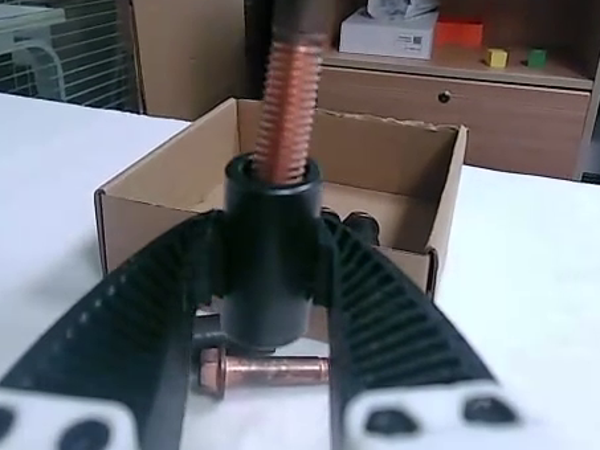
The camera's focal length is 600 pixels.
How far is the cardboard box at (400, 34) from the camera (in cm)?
121.3
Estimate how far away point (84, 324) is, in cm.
9.6
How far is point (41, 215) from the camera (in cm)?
35.7
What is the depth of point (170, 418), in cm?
9.1
